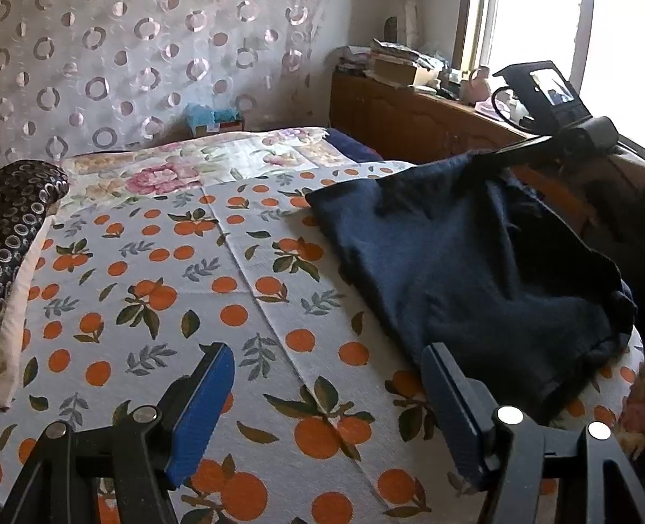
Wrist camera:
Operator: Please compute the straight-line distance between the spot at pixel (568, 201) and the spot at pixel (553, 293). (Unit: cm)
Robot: 109.6
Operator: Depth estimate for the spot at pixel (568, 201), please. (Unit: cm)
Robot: 103.3
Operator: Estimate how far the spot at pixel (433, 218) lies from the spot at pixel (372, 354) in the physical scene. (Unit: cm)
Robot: 18.1
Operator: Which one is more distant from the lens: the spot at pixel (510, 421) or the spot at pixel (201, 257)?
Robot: spot at pixel (201, 257)
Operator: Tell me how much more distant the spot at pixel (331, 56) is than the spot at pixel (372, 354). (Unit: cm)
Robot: 167.4
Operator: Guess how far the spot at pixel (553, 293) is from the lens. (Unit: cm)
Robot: 26.5
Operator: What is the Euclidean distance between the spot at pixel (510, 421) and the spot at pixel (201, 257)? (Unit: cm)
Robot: 26.4
